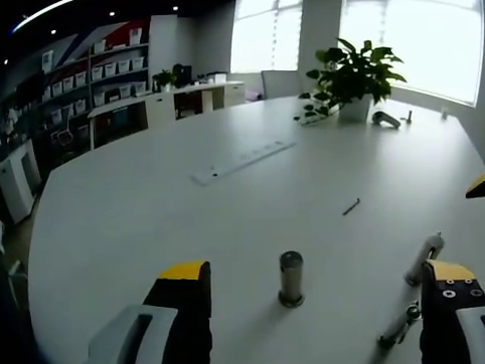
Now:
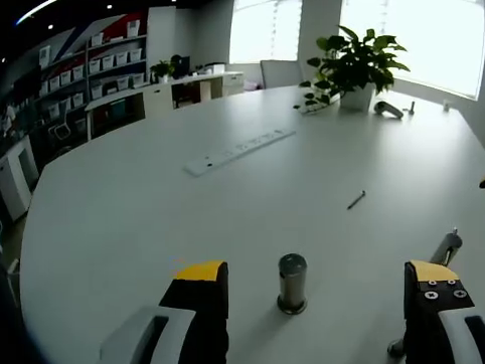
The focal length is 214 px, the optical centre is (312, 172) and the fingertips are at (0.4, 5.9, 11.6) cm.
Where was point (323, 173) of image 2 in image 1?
[321, 182]
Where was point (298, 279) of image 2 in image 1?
[296, 273]
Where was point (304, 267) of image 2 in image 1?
[301, 263]
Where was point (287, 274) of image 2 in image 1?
[287, 268]
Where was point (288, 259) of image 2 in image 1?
[287, 256]
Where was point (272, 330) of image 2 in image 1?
[272, 322]
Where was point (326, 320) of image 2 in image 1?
[323, 315]
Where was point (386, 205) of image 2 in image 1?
[382, 211]
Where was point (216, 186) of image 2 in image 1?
[220, 195]
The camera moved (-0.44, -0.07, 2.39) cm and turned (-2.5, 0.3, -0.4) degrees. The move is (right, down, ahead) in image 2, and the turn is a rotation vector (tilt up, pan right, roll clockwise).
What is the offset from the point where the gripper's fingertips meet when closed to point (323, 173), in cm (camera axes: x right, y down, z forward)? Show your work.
In image 1: (321, 182)
Lens distortion: small
Corrected for the turn = (321, 182) rotated by (2.5, -0.3, 0.4) degrees = (320, 173)
Shift in x = 320 − 323 = -3 px, too small to triangulate
Depth by eye ≈ 37.3 cm
Right of the camera = (x − centre x) × depth / focal length = (323 − 312) × 37.3 / 214 = 1.9 cm
Down from the camera = (y − centre y) × depth / focal length = (173 − 172) × 37.3 / 214 = 0.2 cm
Offset = (right, down, depth) − fingertips = (1.9, 0.2, 37.3) − (0.4, 5.9, 11.6) = (1.5, -5.7, 25.7) cm
Between the fingers? no
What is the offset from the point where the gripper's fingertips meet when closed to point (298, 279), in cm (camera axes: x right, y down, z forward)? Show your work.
In image 1: (296, 273)
Lens distortion: noticeable, but triangulation still works here
Corrected for the turn = (296, 273) rotated by (2.5, -0.3, 0.4) degrees = (295, 262)
Shift in y = 262 − 279 = -17 px
Pixels from centre = 262 − 172 = 90 px
Depth = (focal length × move down − pixels from centre × move ahead) / shift = (214 × (-0.07) − 90 × 2.39) / (-17) = (-14.98 − 215.1) / (-17) = -230.08 / (-17) = 13.5 cm
Right of the camera ≈ -1.0 cm
Down from the camera ≈ 7.4 cm
Offset = (right, down, depth) − fingertips = (-1.0, 7.4, 13.5) − (0.4, 5.9, 11.6) = (-1.4, 1.5, 1.9) cm
Between the fingers? no
